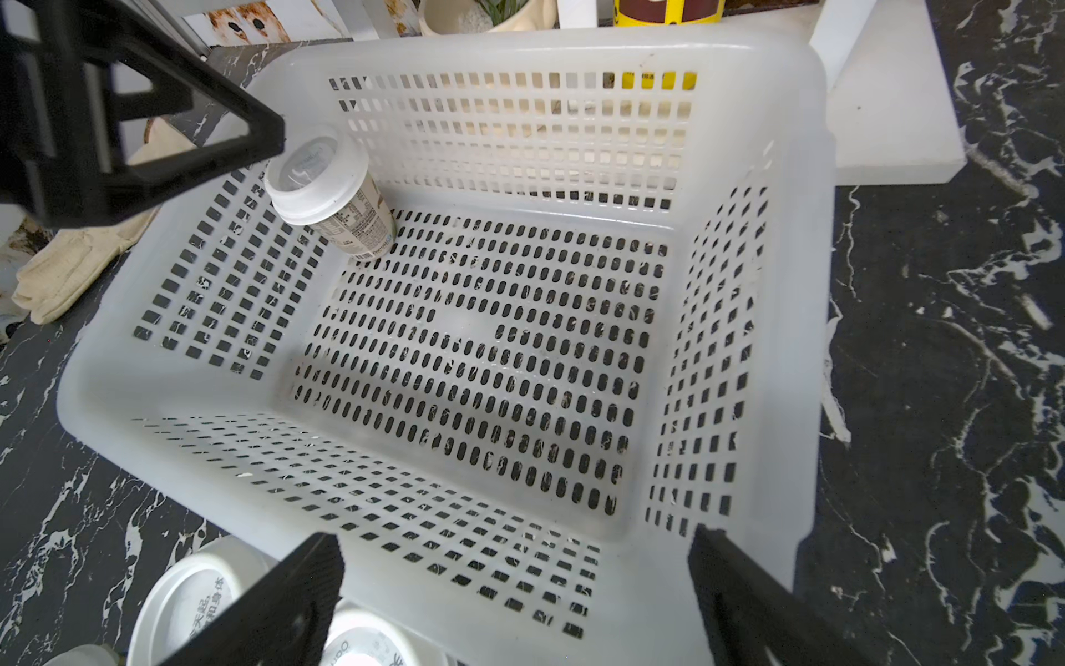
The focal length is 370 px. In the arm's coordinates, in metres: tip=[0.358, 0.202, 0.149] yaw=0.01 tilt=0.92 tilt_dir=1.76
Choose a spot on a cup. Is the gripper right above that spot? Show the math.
Cup: at (319, 172)
Spot straight below the gripper: (566, 537)
Gap right in the picture ~ -0.156 m
Gap up in the picture ~ 0.215 m
Picture right, in the arm's axes = (cos(yaw), sin(yaw)) = (cos(0.01), sin(0.01)) = (1.000, 0.010)
Picture up, in the arm's axes = (-sin(yaw), cos(yaw)) = (-0.010, 1.000)
Move = gap right * picture right + gap up * picture up = -0.156 * (1.000, 0.010) + 0.215 * (-0.010, 1.000) = (-0.158, 0.213) m
Goal = tip + move = (0.358, 0.202) + (-0.158, 0.213) = (0.200, 0.415) m
Distance to move = sqrt((-0.158)**2 + 0.213**2) = 0.265 m
Lined up (within 0.02 m)? 0.265 >= 0.02, so no
